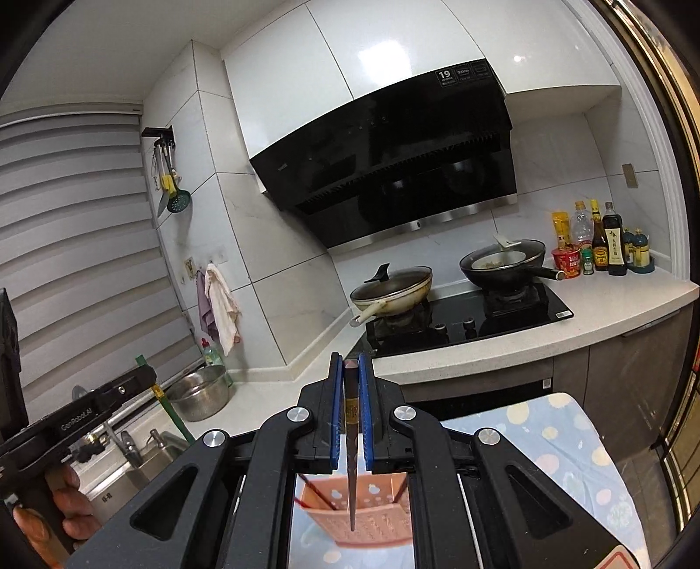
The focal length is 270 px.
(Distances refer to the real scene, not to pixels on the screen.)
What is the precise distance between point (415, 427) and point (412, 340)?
0.827 metres

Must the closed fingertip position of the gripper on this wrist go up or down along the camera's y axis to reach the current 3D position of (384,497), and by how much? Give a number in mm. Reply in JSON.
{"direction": "down", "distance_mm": 273}

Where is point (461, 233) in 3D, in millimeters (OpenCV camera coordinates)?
(476, -260, 1086)

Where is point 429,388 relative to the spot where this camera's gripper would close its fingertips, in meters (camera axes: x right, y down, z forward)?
(0.217, 0.227, 0.575)

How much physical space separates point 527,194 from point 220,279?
1255 millimetres

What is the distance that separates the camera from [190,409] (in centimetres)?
74.0

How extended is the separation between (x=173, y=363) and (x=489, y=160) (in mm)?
1464

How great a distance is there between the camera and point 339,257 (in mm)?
1329

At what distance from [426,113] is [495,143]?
279 millimetres

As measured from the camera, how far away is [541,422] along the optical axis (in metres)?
0.400

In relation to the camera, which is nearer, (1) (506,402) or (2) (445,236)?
(1) (506,402)

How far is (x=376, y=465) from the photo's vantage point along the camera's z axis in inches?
2.44

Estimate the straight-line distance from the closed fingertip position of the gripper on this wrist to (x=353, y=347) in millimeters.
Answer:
871

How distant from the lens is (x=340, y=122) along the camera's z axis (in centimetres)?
73.6

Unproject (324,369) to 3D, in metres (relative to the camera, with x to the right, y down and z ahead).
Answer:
(-0.091, 0.256, 0.894)

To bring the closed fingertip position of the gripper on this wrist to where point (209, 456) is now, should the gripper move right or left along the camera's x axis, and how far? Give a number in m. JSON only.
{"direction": "left", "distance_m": 0.038}

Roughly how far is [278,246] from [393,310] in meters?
0.483

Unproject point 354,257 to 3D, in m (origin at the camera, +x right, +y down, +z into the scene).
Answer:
(0.012, -0.178, 1.301)

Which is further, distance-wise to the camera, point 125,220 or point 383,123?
point 125,220

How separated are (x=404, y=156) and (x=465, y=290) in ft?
2.102

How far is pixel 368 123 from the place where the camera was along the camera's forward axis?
72.1 cm

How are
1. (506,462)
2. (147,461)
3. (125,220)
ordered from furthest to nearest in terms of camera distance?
(125,220), (147,461), (506,462)

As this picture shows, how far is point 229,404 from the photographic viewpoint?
0.828 m

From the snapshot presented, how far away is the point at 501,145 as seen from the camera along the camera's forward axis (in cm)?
73.0

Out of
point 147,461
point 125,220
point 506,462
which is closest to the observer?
point 506,462

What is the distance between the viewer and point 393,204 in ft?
3.414

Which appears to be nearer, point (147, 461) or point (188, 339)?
point (147, 461)
